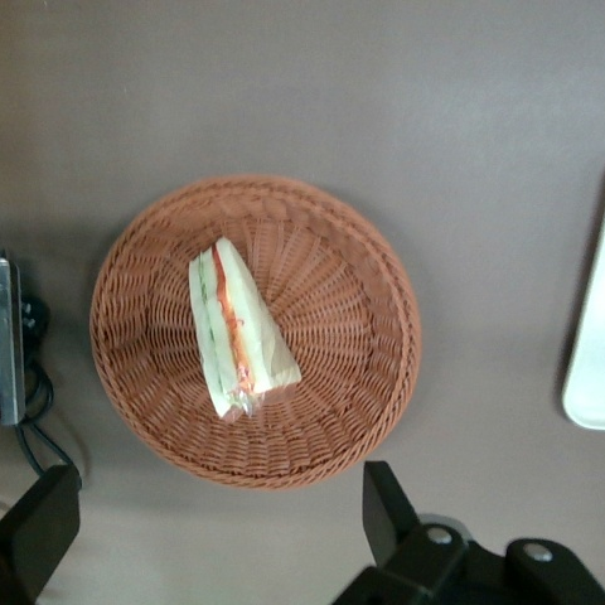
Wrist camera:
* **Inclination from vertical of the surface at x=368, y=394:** 28°
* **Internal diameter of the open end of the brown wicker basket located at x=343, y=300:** 272 millimeters
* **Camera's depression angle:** 74°
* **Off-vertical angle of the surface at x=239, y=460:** 32°
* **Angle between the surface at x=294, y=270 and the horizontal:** 4°
